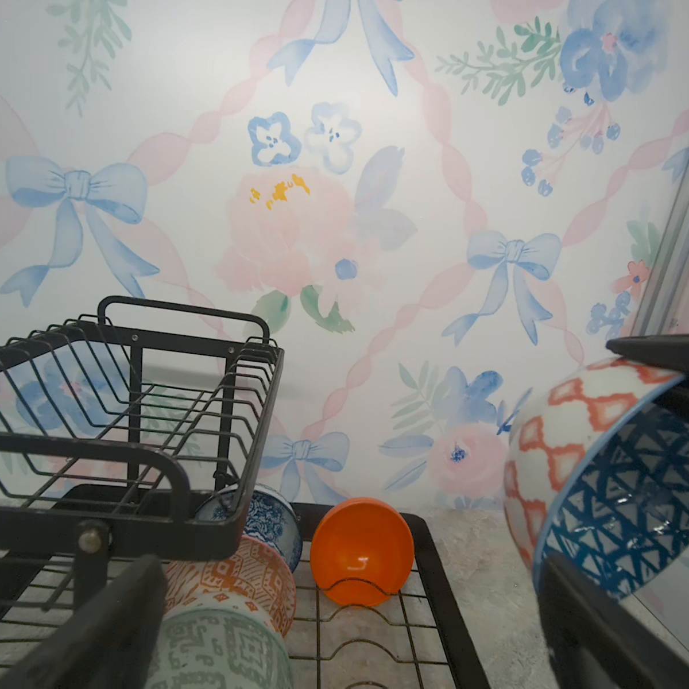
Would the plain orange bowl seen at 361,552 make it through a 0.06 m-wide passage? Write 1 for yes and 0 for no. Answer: 0
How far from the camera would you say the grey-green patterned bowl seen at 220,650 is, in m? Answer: 0.309 m
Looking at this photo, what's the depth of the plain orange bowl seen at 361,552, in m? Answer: 0.436 m
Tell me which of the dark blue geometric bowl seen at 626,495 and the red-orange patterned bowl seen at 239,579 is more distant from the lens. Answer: The red-orange patterned bowl
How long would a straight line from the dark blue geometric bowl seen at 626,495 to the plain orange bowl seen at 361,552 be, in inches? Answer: 12.1 in
